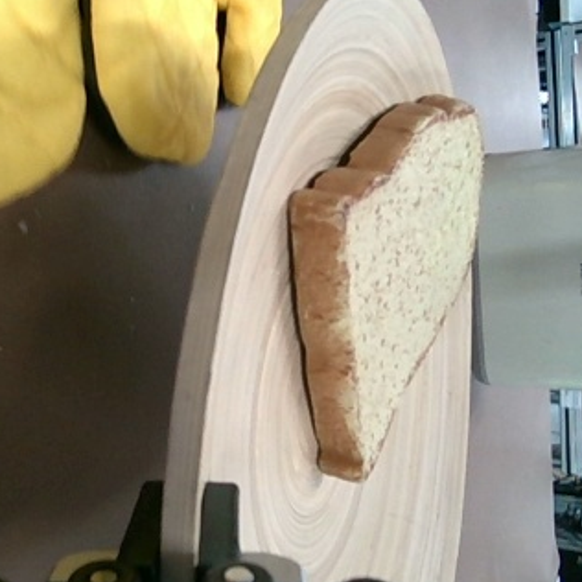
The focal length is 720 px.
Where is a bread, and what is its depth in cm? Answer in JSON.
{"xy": [384, 227], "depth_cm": 23.6}
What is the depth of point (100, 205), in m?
0.27
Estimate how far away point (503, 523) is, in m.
0.94
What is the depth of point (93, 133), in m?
0.27
